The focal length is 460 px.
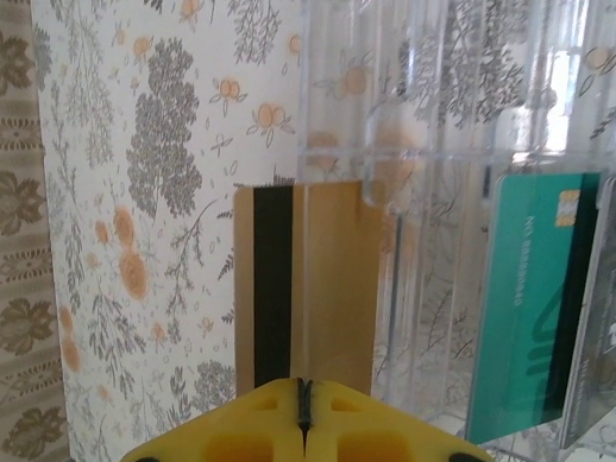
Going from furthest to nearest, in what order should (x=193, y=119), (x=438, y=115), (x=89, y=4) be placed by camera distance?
(x=89, y=4) → (x=193, y=119) → (x=438, y=115)

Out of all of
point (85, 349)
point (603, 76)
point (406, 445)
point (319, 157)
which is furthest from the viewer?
point (85, 349)

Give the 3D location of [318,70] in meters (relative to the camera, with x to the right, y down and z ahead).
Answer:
(0.005, -0.083, 0.241)

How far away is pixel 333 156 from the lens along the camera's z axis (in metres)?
0.24

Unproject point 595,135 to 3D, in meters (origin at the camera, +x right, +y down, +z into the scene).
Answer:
(0.105, -0.035, 0.172)

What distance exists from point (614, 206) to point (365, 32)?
5.42 inches

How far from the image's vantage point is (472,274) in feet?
0.68

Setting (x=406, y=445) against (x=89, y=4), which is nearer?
(x=406, y=445)

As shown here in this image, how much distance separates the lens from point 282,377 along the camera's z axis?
0.14 m

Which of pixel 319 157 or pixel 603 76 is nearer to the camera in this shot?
pixel 603 76

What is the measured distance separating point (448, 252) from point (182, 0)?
22.8 cm

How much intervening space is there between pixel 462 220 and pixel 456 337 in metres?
0.06

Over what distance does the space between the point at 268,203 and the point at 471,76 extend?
12.0cm

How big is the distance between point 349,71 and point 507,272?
13.5 centimetres

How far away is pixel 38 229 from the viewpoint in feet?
1.64

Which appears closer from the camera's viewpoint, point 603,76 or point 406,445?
point 406,445

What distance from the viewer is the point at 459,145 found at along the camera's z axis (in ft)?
0.67

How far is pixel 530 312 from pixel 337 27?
0.531ft

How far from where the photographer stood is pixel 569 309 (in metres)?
0.15

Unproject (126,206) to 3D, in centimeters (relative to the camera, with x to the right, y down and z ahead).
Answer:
(-14.8, -2.0, 37.3)

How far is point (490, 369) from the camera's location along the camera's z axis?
0.473ft

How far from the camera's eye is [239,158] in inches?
11.26

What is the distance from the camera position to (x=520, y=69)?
0.602ft
